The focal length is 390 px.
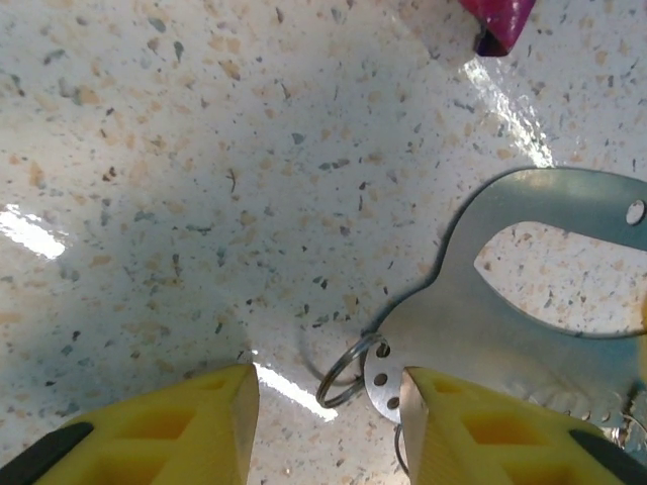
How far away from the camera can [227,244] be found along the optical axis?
87mm

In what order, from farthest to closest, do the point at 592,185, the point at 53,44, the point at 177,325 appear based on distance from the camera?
1. the point at 592,185
2. the point at 177,325
3. the point at 53,44

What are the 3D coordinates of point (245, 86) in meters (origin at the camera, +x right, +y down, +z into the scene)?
(-0.016, -0.031, 0.079)

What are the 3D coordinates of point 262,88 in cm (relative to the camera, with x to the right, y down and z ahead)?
(-1.2, -3.1, 8.0)

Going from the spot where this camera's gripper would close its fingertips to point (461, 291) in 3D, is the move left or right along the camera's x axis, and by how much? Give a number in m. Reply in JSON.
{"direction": "right", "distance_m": 0.037}

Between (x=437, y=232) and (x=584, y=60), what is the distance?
57 mm

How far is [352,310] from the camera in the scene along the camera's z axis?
100 millimetres

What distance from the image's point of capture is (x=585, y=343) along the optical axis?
0.128m

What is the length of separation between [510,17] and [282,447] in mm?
115

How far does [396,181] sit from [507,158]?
31 mm

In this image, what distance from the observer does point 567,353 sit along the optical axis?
12.7 cm

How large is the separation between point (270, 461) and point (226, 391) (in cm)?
4.4

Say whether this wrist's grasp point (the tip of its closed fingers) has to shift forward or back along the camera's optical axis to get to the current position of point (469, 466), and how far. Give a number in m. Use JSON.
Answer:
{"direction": "back", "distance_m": 0.038}

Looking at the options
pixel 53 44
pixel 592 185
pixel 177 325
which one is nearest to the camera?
pixel 53 44

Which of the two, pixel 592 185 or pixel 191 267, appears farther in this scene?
pixel 592 185

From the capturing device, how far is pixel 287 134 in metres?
0.084

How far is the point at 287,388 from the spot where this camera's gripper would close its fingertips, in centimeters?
1.4

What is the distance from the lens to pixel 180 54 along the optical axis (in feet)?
0.243

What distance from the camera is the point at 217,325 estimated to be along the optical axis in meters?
0.091

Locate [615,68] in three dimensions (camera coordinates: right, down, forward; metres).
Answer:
(0.076, -0.045, 0.102)

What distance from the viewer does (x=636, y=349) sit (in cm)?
13.6

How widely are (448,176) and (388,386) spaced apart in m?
0.060

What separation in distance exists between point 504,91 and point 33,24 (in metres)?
0.098

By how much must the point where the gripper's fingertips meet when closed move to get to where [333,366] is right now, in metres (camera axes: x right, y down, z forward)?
(0.001, -0.002, 0.010)

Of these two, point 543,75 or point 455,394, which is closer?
point 455,394

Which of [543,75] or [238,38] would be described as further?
[543,75]

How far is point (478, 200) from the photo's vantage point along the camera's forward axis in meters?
0.102
